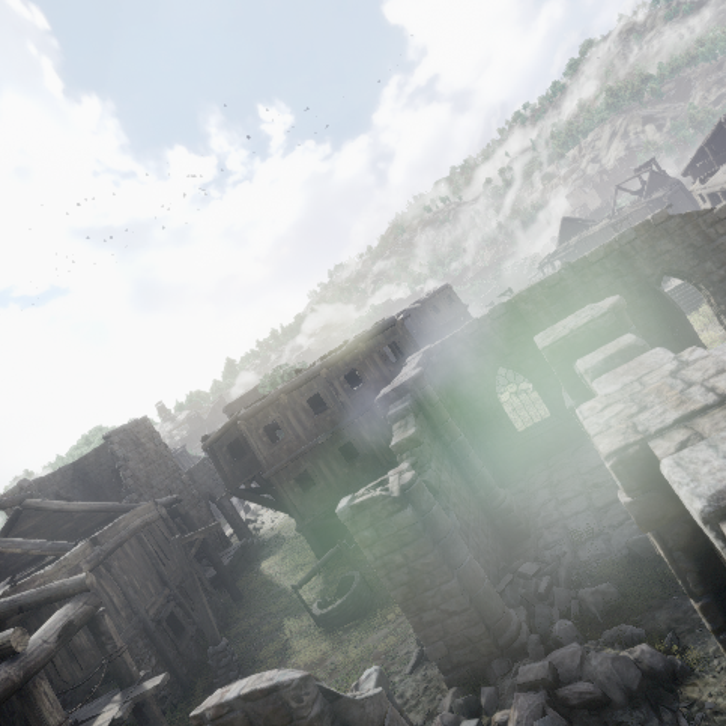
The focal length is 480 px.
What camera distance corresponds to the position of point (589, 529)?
42.8 ft

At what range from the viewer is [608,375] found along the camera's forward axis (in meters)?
5.07

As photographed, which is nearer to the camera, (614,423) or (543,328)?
(614,423)

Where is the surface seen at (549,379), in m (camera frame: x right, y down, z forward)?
(7.19, 0.61, 18.09)

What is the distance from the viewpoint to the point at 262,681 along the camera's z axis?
204 inches

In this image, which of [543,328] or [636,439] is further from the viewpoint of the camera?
[543,328]

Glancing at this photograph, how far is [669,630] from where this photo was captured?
8.59 m

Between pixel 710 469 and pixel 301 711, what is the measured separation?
14.6 ft

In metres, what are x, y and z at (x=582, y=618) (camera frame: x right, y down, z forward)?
(4.61, 5.30, 10.12)

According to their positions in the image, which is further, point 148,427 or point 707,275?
point 148,427

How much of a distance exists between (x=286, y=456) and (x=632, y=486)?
20.4 meters

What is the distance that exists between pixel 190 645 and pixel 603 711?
15.4 metres

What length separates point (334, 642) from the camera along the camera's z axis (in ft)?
49.8

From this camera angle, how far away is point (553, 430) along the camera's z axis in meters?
18.5

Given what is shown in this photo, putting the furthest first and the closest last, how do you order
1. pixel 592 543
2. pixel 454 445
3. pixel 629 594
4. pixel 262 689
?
pixel 454 445 → pixel 592 543 → pixel 629 594 → pixel 262 689

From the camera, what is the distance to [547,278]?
56.6 feet

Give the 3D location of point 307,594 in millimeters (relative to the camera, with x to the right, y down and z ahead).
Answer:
(-2223, 9575, 20892)

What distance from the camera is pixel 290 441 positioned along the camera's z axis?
908 inches

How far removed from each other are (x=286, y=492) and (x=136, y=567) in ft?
22.1

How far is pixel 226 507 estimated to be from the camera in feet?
121

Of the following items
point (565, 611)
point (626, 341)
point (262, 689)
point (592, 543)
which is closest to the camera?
point (262, 689)

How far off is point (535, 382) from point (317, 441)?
10.2 m

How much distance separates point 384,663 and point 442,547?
4975 millimetres
